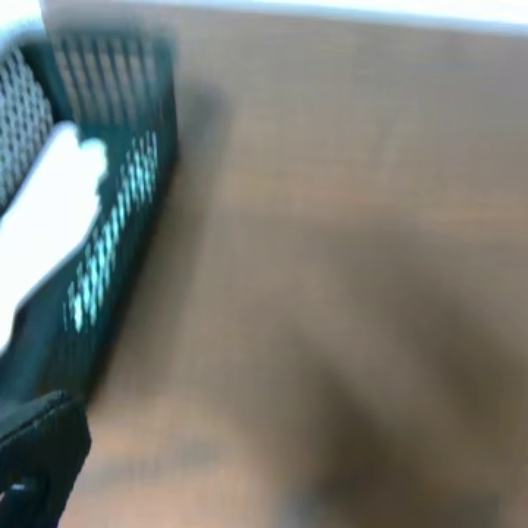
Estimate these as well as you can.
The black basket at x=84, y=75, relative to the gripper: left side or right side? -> Left
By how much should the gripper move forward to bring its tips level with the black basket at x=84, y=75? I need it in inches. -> 13.3 inches
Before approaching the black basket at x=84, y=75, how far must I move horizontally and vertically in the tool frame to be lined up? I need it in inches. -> Left by 7.2 inches, up by 2.0 inches
